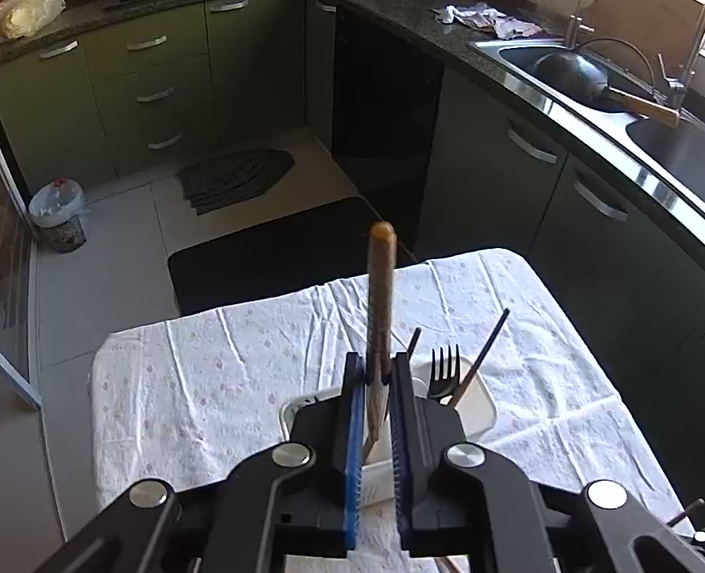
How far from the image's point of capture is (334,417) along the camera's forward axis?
9.8 cm

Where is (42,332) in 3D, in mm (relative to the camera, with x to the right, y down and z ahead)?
(-1079, 178, 1310)

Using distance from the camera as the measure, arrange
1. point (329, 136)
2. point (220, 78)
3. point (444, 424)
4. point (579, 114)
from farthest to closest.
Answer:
1. point (329, 136)
2. point (220, 78)
3. point (579, 114)
4. point (444, 424)

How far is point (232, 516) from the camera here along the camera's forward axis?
0.215 ft

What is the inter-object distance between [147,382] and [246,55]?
151.8cm

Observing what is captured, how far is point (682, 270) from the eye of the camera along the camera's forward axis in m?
0.590

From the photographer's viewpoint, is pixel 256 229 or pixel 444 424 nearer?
pixel 444 424

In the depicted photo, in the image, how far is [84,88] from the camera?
4.432 ft

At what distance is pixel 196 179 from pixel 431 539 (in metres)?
1.954

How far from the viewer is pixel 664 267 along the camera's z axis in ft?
2.043

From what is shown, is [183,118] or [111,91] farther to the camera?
[183,118]

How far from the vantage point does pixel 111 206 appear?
172.4 cm

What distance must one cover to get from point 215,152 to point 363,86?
33.63 inches

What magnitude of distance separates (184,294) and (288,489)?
1480 millimetres

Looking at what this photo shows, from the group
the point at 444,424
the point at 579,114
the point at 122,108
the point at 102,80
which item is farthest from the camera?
the point at 122,108

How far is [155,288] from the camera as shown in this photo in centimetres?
146.5

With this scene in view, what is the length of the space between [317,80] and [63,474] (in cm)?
166.7

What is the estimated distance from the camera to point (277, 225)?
1.666 meters

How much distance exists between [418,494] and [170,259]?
163.2 cm

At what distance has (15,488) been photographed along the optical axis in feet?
3.133

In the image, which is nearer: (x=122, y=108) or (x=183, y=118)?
(x=122, y=108)

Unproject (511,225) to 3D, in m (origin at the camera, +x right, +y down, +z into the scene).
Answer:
(0.358, -0.134, 0.972)

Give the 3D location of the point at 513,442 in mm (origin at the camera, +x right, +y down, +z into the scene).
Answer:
(167, 167, 439)
